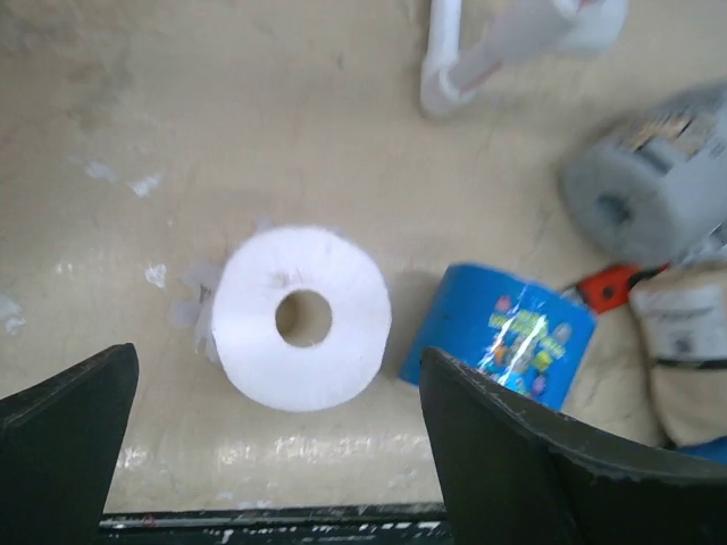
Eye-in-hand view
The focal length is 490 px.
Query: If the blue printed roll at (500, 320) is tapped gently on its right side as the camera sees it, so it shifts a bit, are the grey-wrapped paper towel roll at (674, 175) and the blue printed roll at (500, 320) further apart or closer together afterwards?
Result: further apart
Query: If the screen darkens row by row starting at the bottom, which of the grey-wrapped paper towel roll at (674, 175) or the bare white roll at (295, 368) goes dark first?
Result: the bare white roll
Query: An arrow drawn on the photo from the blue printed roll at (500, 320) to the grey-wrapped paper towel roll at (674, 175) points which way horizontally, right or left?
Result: right
